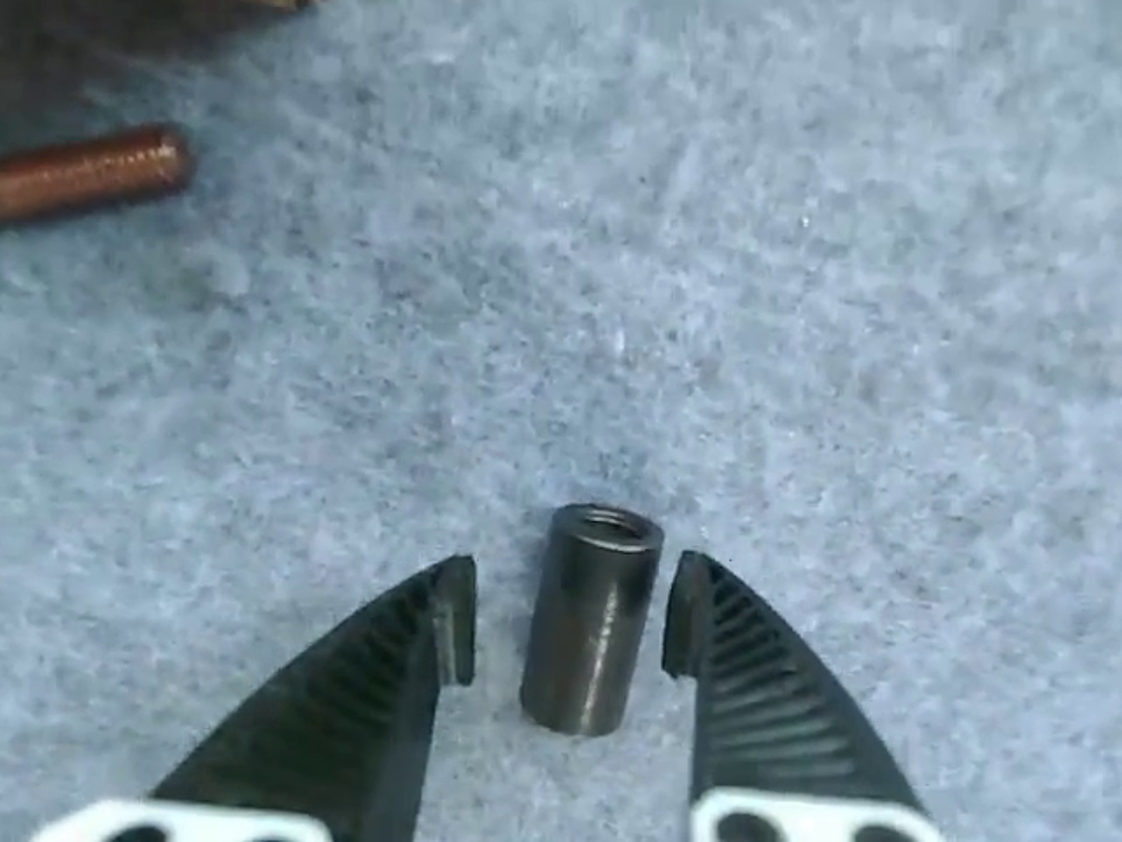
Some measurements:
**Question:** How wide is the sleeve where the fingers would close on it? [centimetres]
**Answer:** Approx. 1.7 centimeters

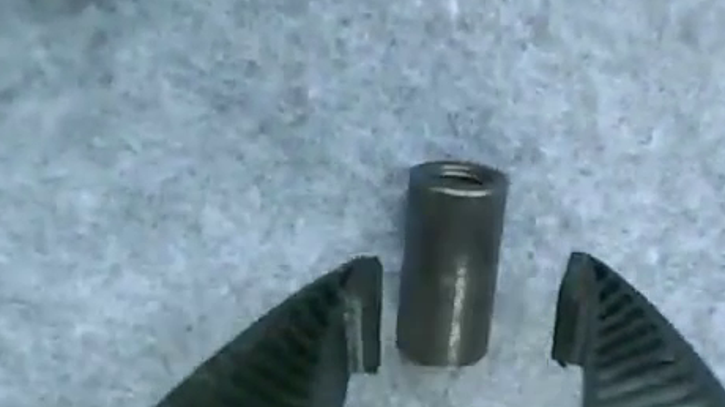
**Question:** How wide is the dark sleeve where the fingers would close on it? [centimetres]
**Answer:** Approx. 1.6 centimeters

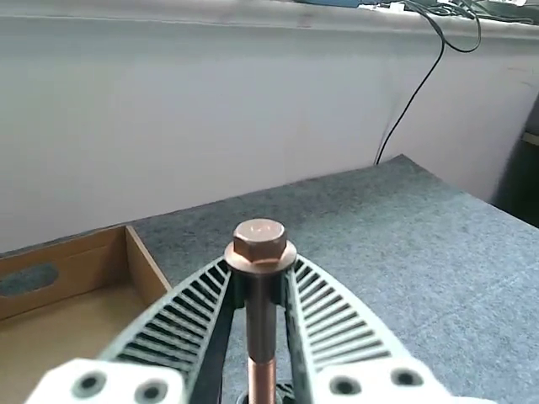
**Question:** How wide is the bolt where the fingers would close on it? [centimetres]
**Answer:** Approx. 1.6 centimeters

